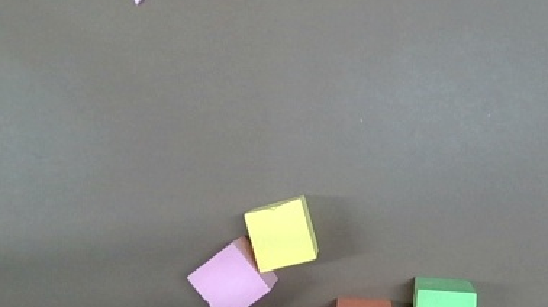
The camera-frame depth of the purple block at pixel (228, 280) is 0.56 meters.
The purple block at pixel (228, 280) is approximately 0.06 meters in width.
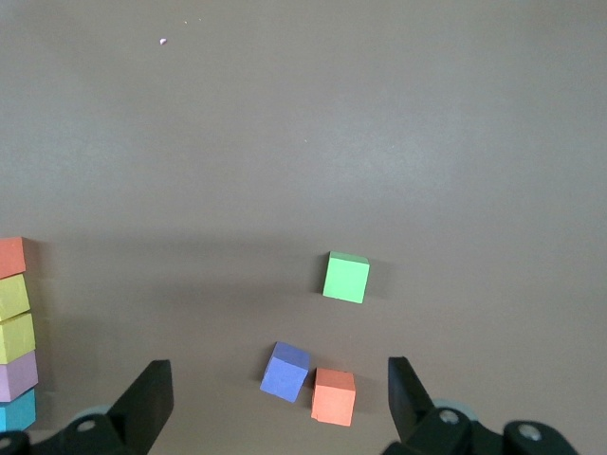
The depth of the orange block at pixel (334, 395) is 0.57 meters.
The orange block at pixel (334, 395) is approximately 0.06 meters in width.
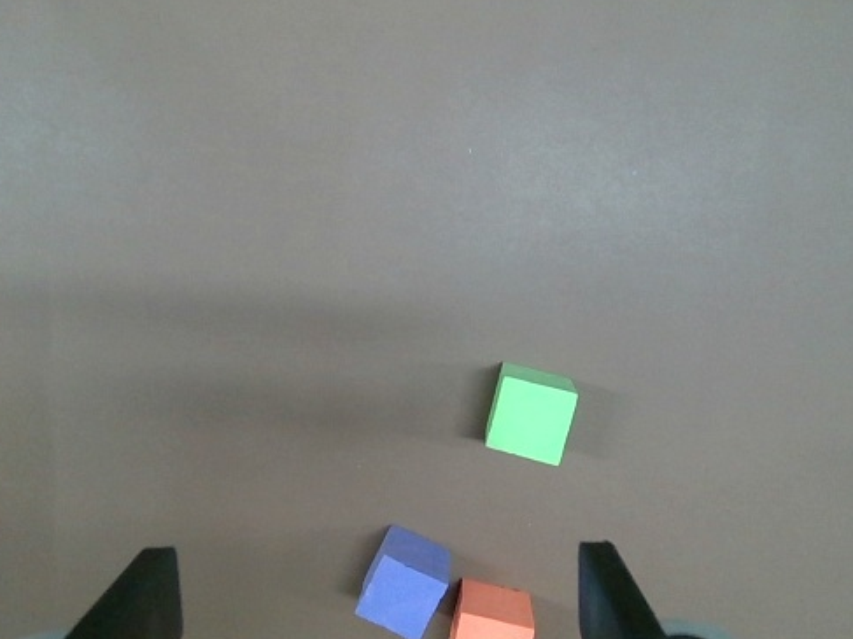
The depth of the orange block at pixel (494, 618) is 0.56 meters.
